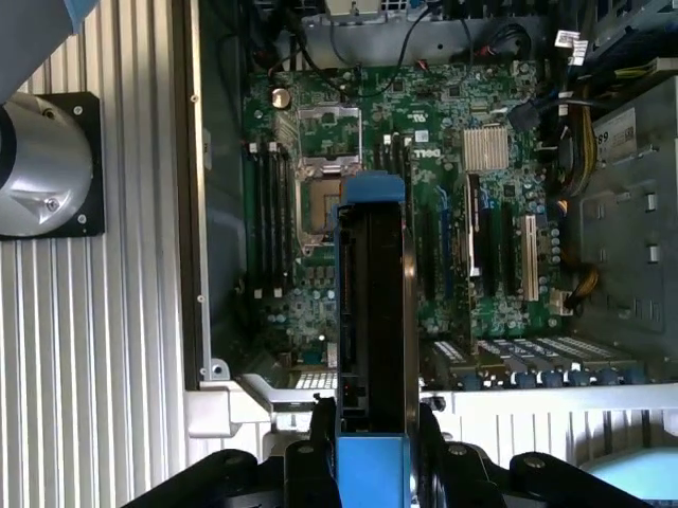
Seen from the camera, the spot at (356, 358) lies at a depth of 12 centimetres.
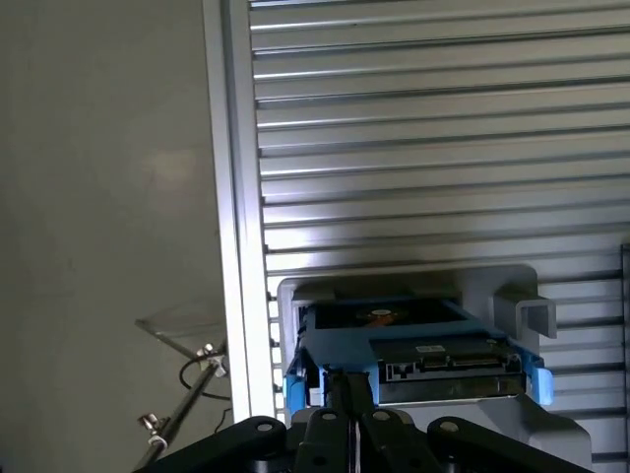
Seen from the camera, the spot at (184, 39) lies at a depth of 114 centimetres.
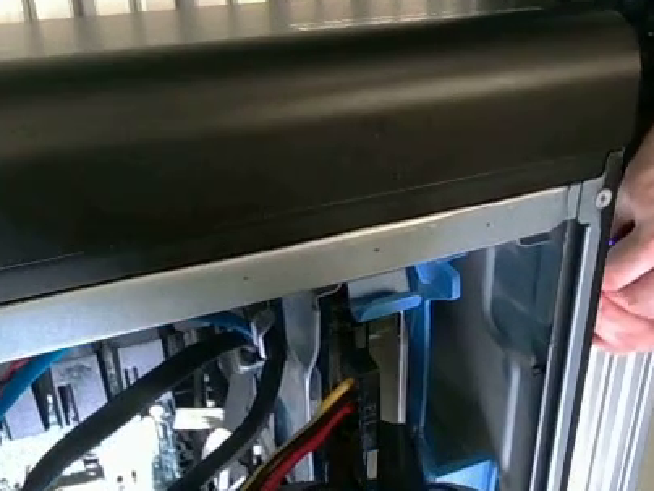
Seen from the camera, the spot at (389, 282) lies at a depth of 16 centimetres.
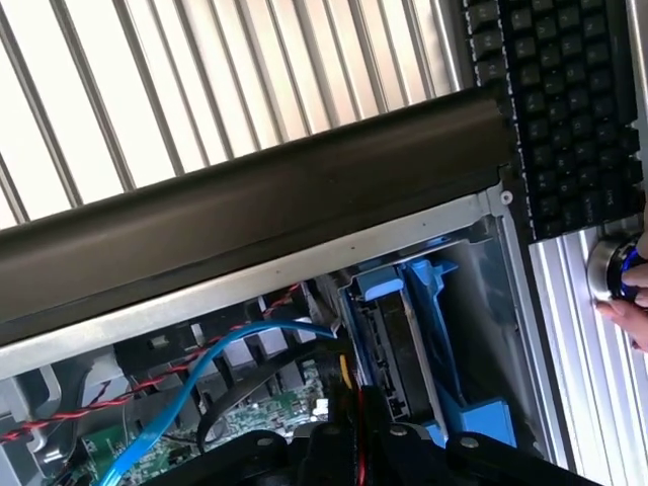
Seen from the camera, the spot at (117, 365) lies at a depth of 21 centimetres.
